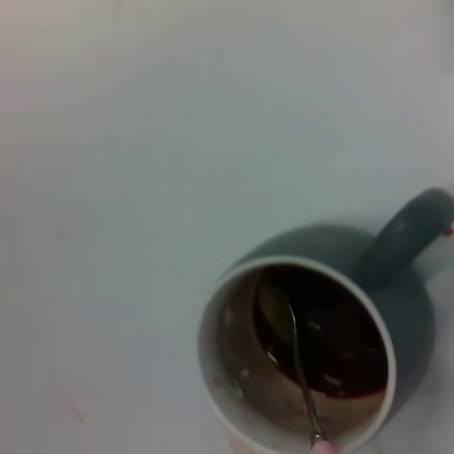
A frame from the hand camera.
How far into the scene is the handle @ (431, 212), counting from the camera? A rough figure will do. Somewhere near 21 cm.
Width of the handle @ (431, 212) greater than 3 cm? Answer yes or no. no
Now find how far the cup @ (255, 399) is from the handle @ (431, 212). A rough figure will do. Looks like 11 cm.
